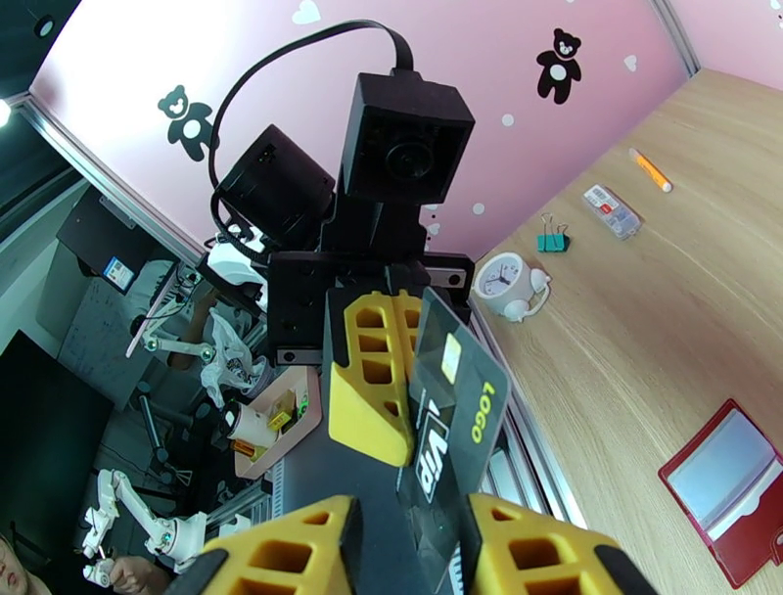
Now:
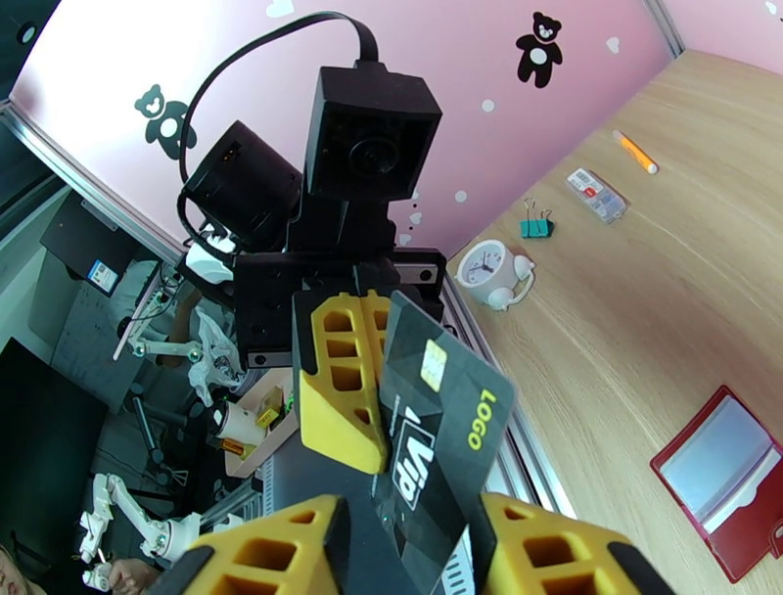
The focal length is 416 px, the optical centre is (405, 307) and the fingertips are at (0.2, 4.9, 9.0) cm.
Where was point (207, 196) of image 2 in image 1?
[240, 196]
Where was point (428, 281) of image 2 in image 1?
[456, 285]
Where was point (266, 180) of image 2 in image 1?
[299, 183]
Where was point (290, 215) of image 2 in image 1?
[323, 217]
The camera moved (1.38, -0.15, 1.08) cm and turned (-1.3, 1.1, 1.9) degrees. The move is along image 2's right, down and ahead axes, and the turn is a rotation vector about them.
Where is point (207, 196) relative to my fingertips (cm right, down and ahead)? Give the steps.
Same point in image 1: (240, 196)
Lens distortion: too large to triangulate
Depth ≈ 20.3 cm
Right of the camera ≈ -11.0 cm
Down from the camera ≈ -6.2 cm
Offset = (right, down, depth) − fingertips = (-11.0, -6.2, 20.3) − (0.2, 4.9, 9.0) = (-11.2, -11.1, 11.3) cm
Is that point where the fingertips would close? no
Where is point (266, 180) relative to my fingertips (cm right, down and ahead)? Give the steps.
Same point in image 1: (299, 183)
Lens distortion: too large to triangulate
Depth ≈ 21.4 cm
Right of the camera ≈ -7.8 cm
Down from the camera ≈ -7.1 cm
Offset = (right, down, depth) − fingertips = (-7.8, -7.1, 21.4) − (0.2, 4.9, 9.0) = (-8.0, -12.0, 12.4) cm
Is that point where the fingertips would close? no
